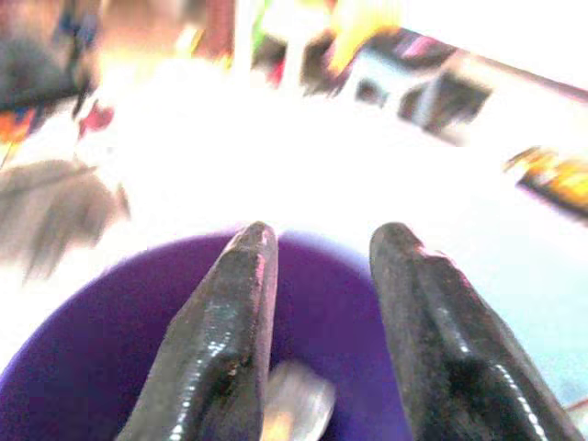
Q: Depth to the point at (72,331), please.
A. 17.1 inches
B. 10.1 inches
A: B
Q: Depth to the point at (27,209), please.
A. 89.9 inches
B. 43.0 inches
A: B
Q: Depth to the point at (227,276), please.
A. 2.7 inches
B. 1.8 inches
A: A
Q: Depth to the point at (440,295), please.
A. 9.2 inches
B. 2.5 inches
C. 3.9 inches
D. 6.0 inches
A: B
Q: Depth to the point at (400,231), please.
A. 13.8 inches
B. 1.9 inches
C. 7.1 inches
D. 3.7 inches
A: D
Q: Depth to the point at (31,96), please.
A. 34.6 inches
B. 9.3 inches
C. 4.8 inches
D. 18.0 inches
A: A
